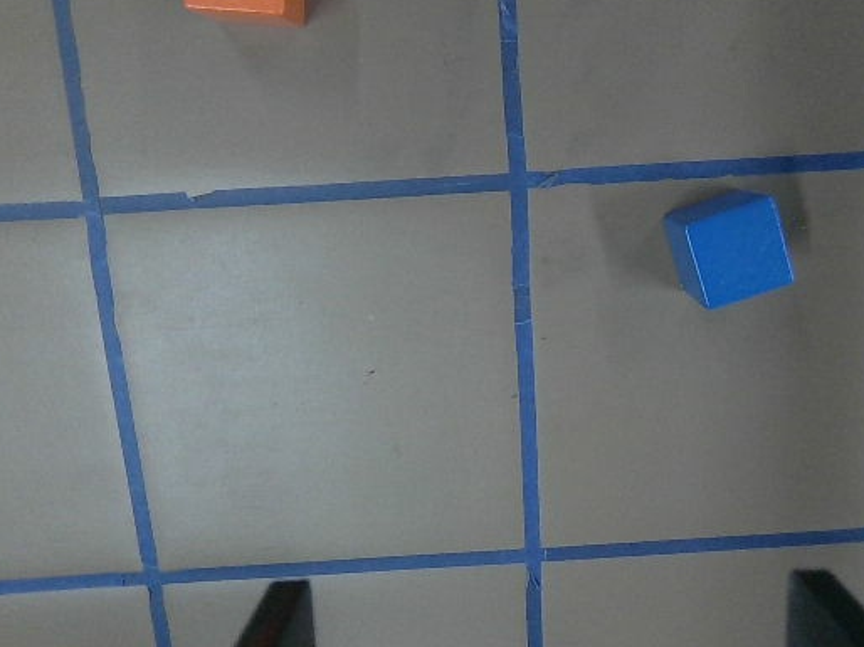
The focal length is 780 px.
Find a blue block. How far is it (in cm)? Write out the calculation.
Pixel: (728, 244)
Edge pixels: (675, 264), (781, 232)
Span in the image = √((781 − 675)² + (264 − 232)²) = 111 px
Actual span ≈ 5.9 cm
Distance = focal length × actual span ÷ span in the image = 780 × 5.9 ÷ 111 = 41.5 cm
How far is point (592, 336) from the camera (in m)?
0.475
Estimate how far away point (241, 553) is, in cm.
50.3
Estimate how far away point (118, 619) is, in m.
0.510
